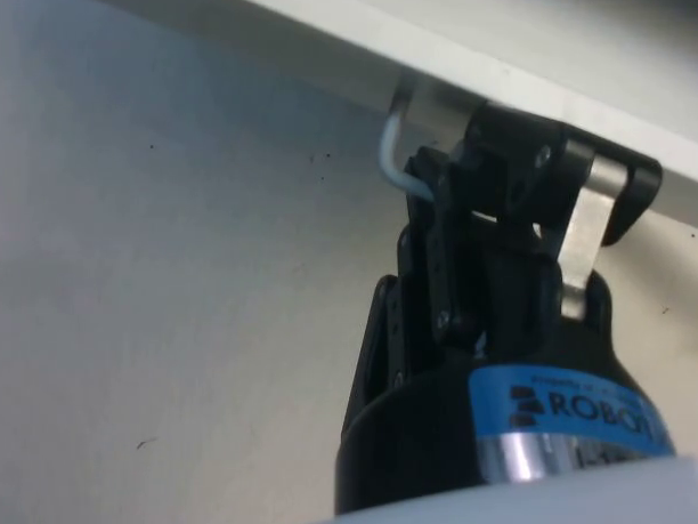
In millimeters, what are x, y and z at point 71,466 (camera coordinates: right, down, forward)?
(-208, 153, 523)

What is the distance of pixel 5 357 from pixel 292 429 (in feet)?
0.713

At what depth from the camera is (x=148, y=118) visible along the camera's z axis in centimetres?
50.4

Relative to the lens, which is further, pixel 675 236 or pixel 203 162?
pixel 675 236

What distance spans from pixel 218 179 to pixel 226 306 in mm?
95

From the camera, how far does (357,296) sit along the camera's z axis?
0.534 meters

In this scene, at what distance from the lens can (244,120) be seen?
512mm

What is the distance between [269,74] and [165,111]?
0.261 ft

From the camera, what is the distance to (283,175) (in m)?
0.519

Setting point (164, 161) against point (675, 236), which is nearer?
point (164, 161)

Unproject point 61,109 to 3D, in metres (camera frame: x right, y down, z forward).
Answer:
(-0.204, -0.108, 0.497)

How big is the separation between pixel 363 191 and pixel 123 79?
0.189 meters

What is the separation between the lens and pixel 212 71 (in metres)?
0.506

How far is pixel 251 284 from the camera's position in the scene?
524 millimetres

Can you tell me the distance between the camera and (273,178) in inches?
20.40

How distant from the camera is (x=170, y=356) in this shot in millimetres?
523

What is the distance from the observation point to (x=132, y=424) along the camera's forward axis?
0.525m

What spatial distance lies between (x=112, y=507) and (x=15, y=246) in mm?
208

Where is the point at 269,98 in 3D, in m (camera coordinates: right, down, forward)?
(-0.058, -0.120, 0.512)

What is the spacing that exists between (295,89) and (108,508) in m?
0.345

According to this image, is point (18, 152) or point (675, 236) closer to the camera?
point (18, 152)
